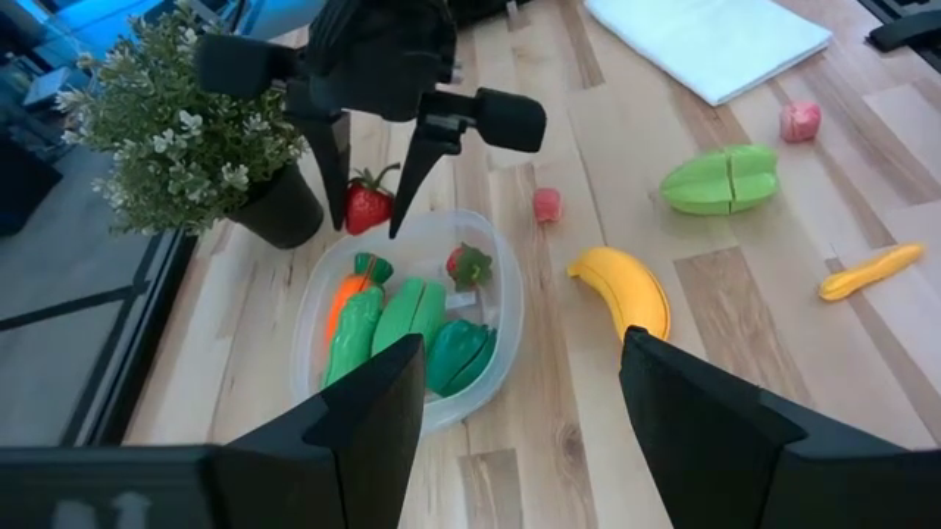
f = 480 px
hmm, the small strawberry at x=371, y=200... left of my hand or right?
left
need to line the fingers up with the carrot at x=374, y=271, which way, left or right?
left
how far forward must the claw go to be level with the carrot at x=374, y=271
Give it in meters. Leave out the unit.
0.264
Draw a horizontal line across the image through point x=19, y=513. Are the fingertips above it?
yes
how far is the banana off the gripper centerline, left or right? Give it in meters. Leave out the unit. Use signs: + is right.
0.084
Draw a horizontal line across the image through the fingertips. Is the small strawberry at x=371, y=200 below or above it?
above
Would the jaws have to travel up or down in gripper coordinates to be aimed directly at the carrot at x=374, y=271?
down
